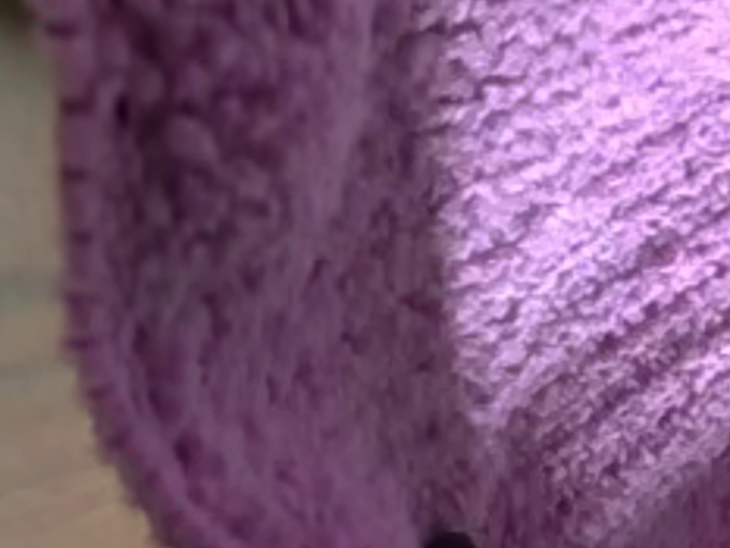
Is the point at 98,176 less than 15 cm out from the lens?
Yes
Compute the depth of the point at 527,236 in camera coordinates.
11.1 cm
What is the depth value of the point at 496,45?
9.1 cm
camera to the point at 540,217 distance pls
11.1 cm
